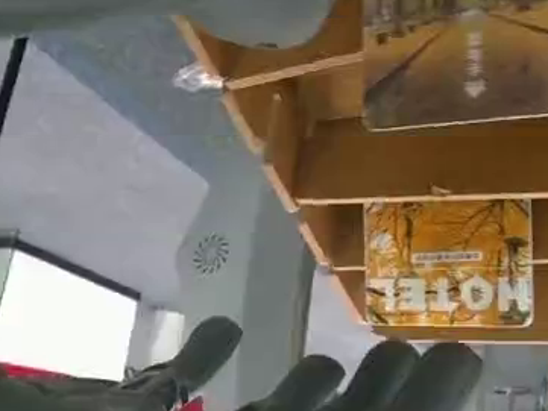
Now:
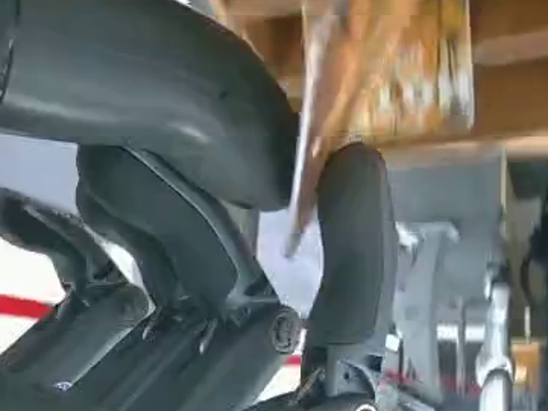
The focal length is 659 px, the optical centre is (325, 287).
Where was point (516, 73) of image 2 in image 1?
out of view
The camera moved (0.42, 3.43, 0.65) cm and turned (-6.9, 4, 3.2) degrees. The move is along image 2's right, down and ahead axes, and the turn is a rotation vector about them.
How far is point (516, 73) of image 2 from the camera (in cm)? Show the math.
Match in image 1: out of view, so can't triangulate
Estimated depth ≈ 20.8 cm
